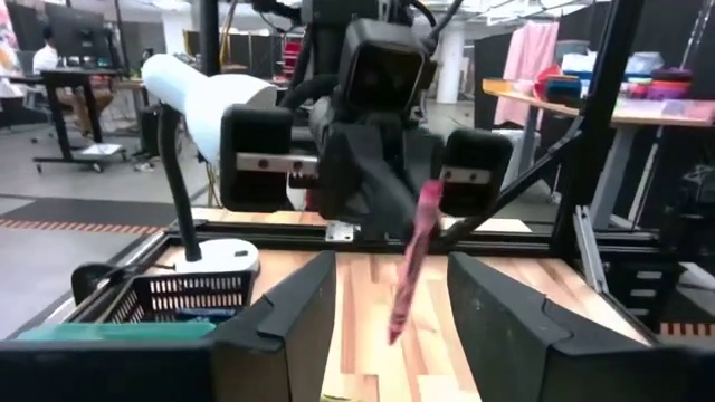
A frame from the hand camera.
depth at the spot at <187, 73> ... 43.9 cm
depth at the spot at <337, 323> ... 48.1 cm
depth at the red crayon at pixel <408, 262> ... 16.9 cm
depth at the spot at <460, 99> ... 397.5 cm
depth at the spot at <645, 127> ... 235.4 cm
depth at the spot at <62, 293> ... 183.9 cm
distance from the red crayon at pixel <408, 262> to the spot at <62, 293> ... 232.4 cm
